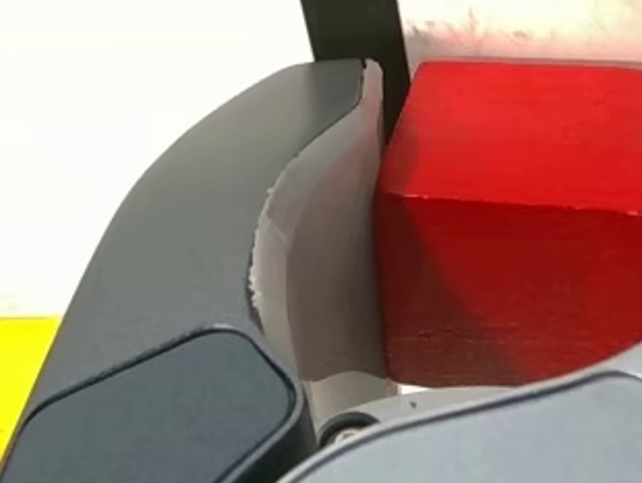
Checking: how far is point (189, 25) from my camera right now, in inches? 6.1in
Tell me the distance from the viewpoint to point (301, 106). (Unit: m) 0.105m
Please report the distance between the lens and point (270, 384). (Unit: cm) 7.2cm
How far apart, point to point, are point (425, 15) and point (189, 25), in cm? 4.6cm
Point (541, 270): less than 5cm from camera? nope
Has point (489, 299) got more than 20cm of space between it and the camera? nope
